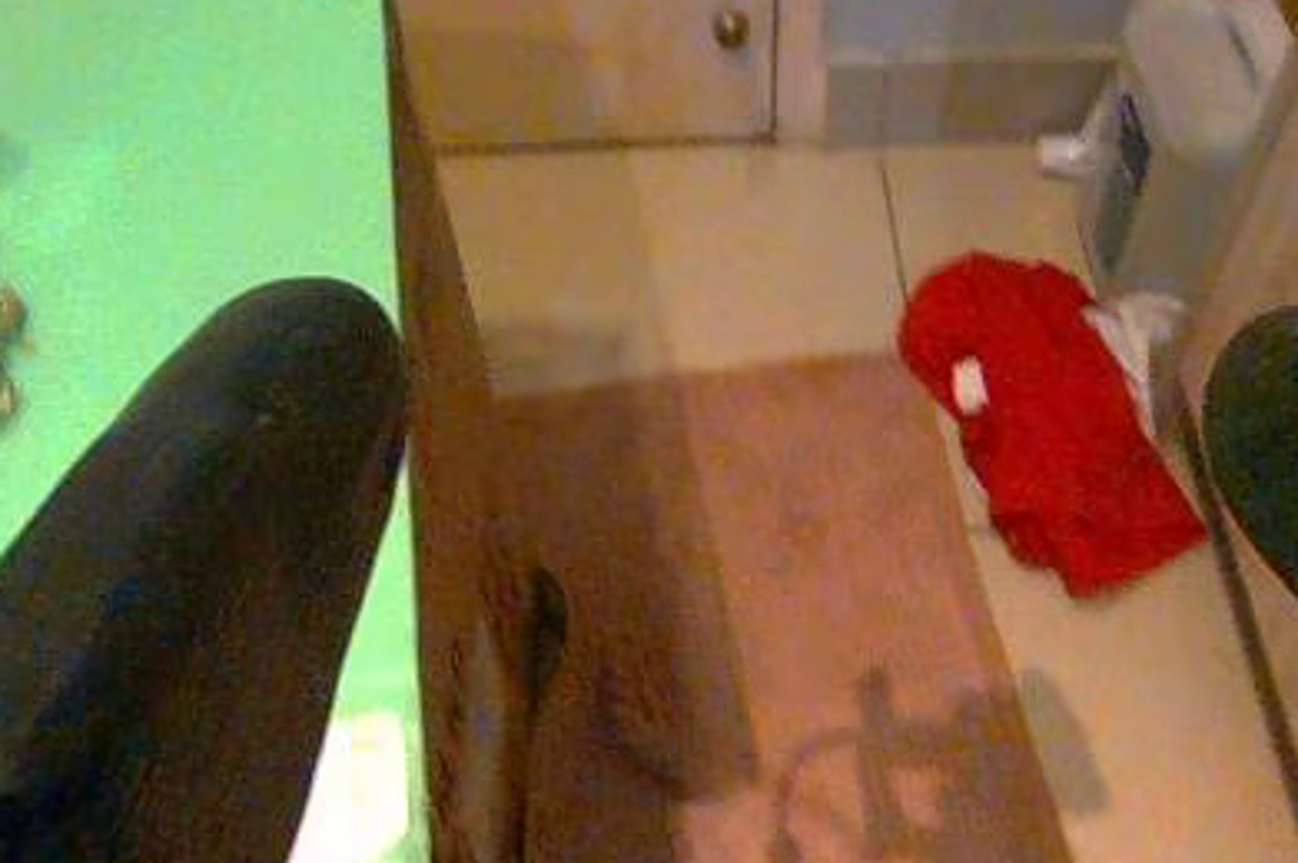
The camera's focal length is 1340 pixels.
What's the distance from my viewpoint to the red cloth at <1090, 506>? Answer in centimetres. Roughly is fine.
90 cm

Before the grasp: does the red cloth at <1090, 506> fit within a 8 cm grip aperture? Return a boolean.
false

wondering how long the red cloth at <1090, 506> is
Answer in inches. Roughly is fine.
10 in

